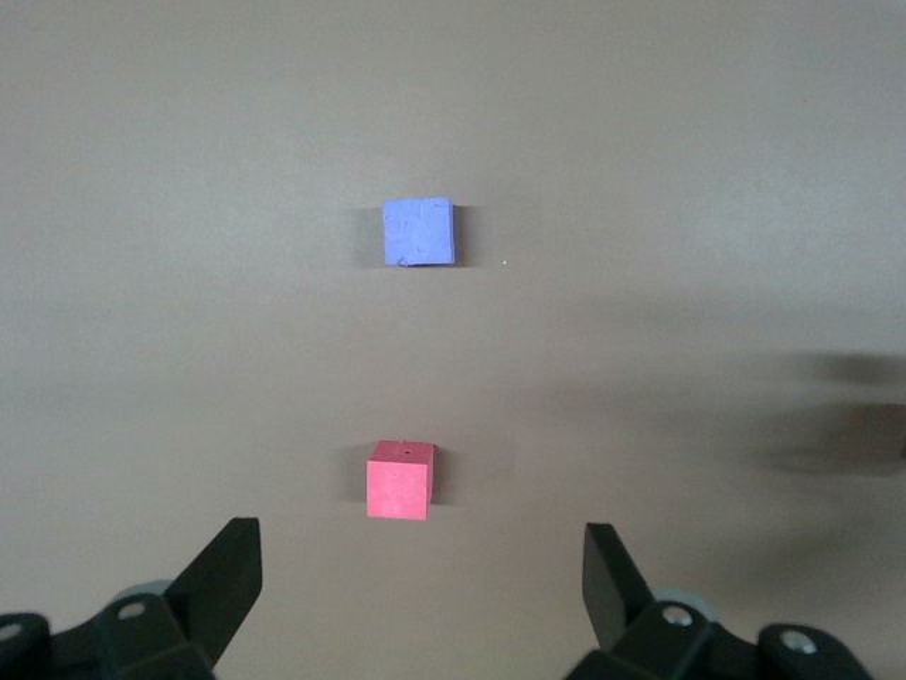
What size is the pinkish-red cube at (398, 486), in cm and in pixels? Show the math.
True span ≈ 7.8 cm
Endpoints: (397, 517), (401, 441)
Span in pixels = √((401 - 397)² + (517 - 441)²) = 76 px
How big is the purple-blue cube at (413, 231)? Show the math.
True span ≈ 6.1 cm
Endpoints: (385, 233), (451, 230)
Span in pixels = √((451 - 385)² + (233 - 230)²) = 66 px
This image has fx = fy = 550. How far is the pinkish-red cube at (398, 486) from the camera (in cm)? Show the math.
Distance = focal length × true span / span in pixels = 550 × 7.8 / 76 = 56.4 cm
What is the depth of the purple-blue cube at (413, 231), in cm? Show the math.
Distance = focal length × true span / span in pixels = 550 × 6.1 / 66 = 50.8 cm
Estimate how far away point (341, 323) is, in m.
0.578
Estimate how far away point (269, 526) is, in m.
0.619
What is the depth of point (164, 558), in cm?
63.2
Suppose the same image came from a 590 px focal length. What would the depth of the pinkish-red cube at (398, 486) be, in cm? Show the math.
Distance = focal length × true span / span in pixels = 590 × 7.8 / 76 = 60.6 cm
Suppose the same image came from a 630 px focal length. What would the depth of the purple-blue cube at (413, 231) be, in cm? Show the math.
Distance = focal length × true span / span in pixels = 630 × 6.1 / 66 = 58.2 cm
